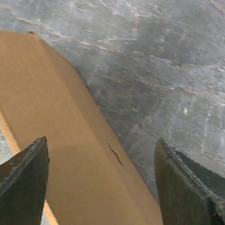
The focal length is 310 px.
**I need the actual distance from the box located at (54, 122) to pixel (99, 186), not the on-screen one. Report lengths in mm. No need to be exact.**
44 millimeters

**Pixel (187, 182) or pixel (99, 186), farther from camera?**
pixel (99, 186)

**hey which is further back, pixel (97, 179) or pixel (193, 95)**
pixel (193, 95)

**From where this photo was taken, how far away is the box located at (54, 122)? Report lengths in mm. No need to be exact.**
172 millimeters

